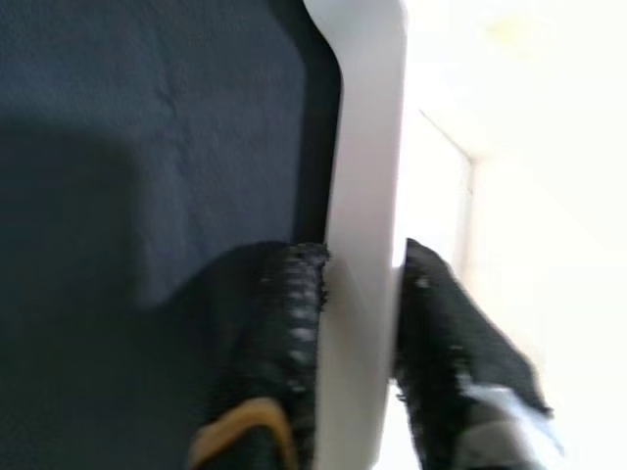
Prompt: how far away is the point at 431,321 from the camera in this shot
Roughly is fine. Reply in plain English.
Response: Looks like 0.07 m.

Prompt: how far away is the point at 358,270 from the camera in this shot
Roughly is fine. Reply in plain English.
Response: Looks like 0.09 m.

Prompt: how far away is the point at 368,311 from the camera in this shot
Roughly is fine. Reply in plain English.
Response: Looks like 0.08 m.

Prompt: how far away is the point at 538,412 from the camera in this shot
Roughly is fine. Reply in plain English.
Response: Looks like 0.06 m.

Prompt: how far away is the point at 391,136 from the camera in this shot
Roughly is fine. Reply in plain English.
Response: Looks like 0.09 m.

Prompt: how far away is the point at 335,205 from the camera in this shot
Roughly is fine. Reply in plain English.
Response: Looks like 0.11 m.

Prompt: What's the length of the vector from the point at 368,311 to the point at 538,412? Roughly is fine. Reply in plain English.
Response: It's about 0.03 m.

